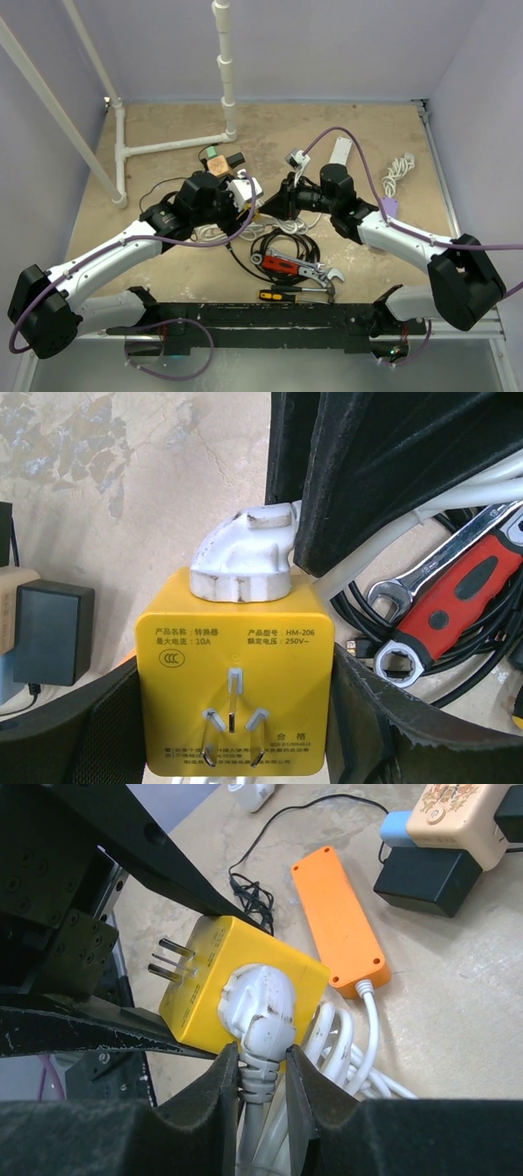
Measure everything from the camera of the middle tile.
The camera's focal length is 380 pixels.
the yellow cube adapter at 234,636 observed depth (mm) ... 110
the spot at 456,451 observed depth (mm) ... 107
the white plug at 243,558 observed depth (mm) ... 117
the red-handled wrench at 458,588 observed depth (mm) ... 256
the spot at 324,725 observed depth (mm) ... 120
